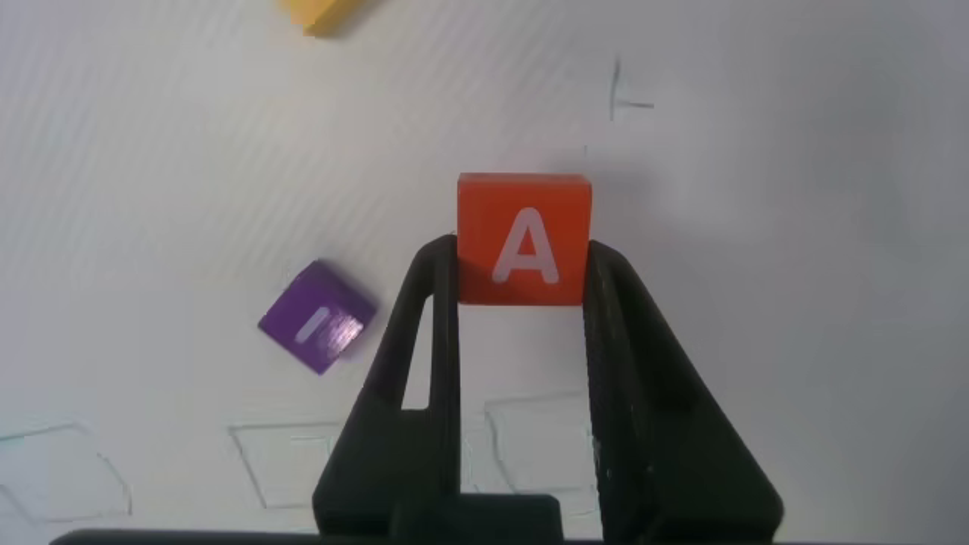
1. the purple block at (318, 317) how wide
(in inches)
Around 1.1in across.
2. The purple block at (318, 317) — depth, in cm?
Maybe 17.3cm.
